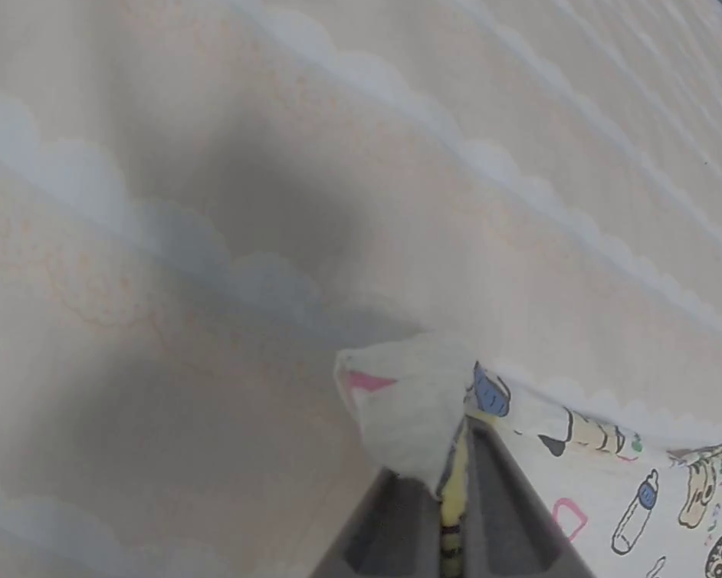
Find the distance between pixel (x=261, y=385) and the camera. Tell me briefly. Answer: Around 10.1 cm.
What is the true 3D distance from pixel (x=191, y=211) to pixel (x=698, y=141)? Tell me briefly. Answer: Close to 37.9 cm.
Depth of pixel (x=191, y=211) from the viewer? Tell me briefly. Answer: 9.9 cm from the camera.
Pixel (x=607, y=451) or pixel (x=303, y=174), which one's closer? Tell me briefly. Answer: Pixel (x=303, y=174).
